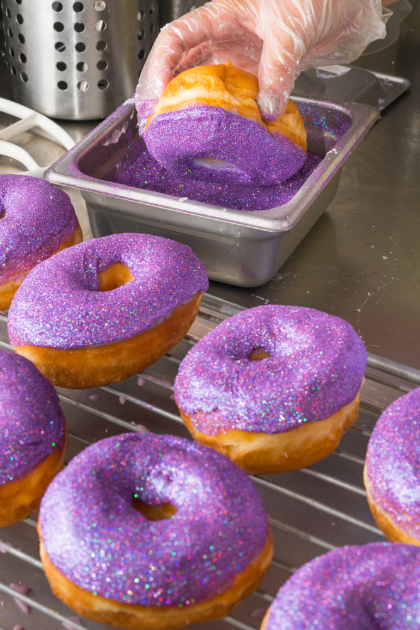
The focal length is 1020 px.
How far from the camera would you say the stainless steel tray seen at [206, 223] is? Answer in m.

0.585 m.

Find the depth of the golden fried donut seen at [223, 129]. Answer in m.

0.588 m.

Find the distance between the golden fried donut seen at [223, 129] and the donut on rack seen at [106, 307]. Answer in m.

0.136 m.

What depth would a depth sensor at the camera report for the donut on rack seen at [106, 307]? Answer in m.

0.525 m.

